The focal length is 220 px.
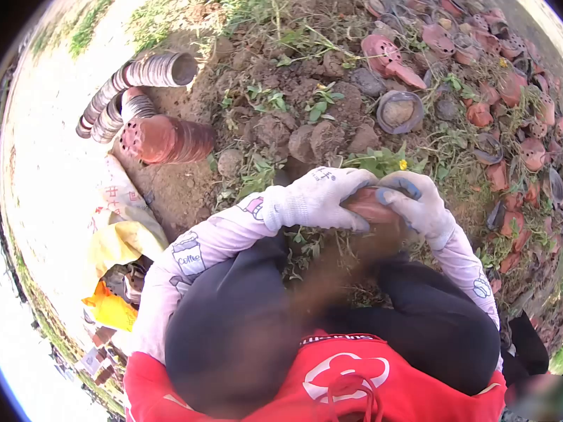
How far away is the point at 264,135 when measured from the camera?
405 mm

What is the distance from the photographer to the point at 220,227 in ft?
0.875

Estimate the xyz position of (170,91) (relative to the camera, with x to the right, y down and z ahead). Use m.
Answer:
(-0.345, -0.369, 0.527)

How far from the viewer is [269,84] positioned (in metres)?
0.378

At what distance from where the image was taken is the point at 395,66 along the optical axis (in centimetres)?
33.9

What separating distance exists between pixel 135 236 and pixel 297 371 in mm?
535

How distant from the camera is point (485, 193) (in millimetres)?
434

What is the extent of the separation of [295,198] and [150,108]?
0.530 meters

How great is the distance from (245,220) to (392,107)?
0.368 m

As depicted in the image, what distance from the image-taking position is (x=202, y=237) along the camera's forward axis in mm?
264

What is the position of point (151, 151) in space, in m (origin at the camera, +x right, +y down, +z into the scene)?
(-0.233, -0.107, 0.323)

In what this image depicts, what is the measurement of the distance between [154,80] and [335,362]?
700 millimetres

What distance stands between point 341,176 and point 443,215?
153 millimetres

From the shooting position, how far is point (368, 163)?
331mm

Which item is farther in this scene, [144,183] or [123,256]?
[144,183]

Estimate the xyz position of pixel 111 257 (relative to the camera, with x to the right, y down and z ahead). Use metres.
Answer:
(-0.458, 0.114, 0.431)

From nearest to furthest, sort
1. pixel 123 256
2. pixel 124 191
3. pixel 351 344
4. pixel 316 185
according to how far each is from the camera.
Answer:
pixel 351 344 < pixel 316 185 < pixel 123 256 < pixel 124 191

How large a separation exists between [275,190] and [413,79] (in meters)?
0.396

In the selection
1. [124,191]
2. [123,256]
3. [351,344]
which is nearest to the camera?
[351,344]

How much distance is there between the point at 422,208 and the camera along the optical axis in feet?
0.770

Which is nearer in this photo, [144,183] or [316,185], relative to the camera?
[316,185]

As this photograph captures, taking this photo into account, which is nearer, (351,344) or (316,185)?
(351,344)

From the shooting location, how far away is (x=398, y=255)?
17.02 inches
